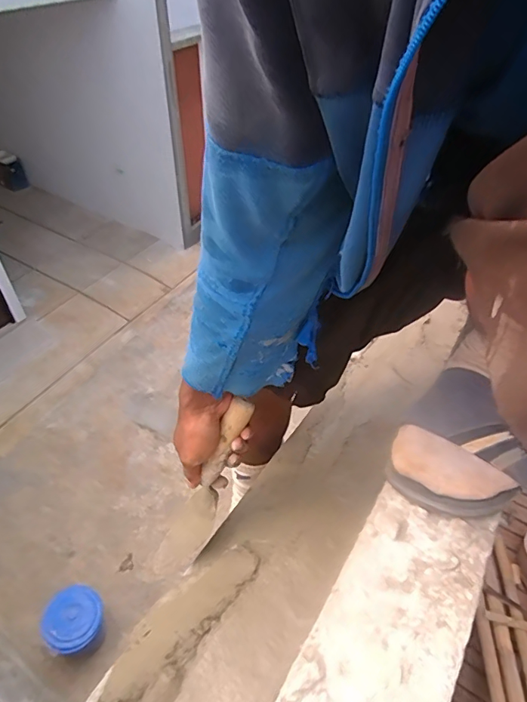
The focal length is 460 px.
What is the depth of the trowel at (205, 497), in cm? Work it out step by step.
Edge pixels: (245, 400), (167, 575)
Actual span ≈ 26.2 cm
Apparent span = √((245 − 167)² + (575 − 400)²) = 192 px
Distance = focal length × actual span / apparent span = 460 × 26.2 / 192 = 62.8 cm
